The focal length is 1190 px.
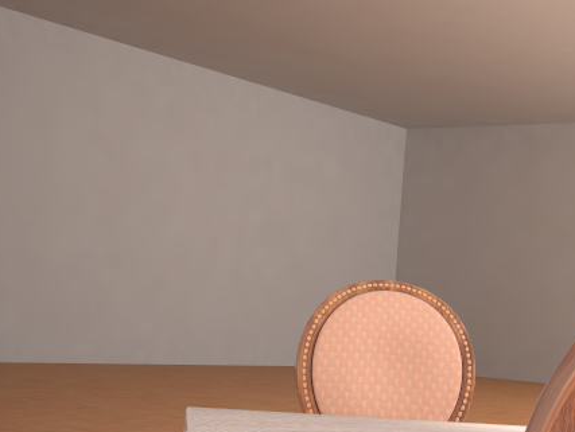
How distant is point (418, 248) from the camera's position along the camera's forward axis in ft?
64.4

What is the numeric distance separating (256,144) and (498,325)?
188 inches

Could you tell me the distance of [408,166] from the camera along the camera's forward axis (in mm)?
19943

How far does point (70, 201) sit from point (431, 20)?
196 inches

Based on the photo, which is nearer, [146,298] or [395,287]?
[395,287]

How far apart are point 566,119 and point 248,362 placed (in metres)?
5.96

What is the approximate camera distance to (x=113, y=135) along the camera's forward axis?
1531cm

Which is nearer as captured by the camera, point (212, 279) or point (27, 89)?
point (27, 89)

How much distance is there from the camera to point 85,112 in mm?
14975

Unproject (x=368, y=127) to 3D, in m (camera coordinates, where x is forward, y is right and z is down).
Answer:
(19.26, 1.30, -1.42)

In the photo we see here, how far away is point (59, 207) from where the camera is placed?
14.7 meters

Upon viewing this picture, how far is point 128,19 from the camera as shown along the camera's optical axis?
14.1 metres

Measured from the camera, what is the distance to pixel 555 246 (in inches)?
708

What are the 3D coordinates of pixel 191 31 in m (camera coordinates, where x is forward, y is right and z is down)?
(14.38, -1.09, -2.14)

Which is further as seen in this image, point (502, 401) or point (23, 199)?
point (23, 199)

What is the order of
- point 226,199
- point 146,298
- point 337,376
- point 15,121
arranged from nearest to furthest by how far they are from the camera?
1. point 337,376
2. point 15,121
3. point 146,298
4. point 226,199

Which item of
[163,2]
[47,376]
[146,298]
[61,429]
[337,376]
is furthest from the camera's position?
[146,298]

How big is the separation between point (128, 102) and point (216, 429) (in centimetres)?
1406

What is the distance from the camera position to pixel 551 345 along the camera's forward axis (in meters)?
17.8

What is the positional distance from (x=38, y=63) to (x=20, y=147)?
3.31 ft

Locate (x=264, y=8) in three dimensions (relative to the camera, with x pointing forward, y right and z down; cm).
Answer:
(1296, -22, -218)

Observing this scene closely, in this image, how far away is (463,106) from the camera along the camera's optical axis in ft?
57.6

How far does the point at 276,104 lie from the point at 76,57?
361 centimetres
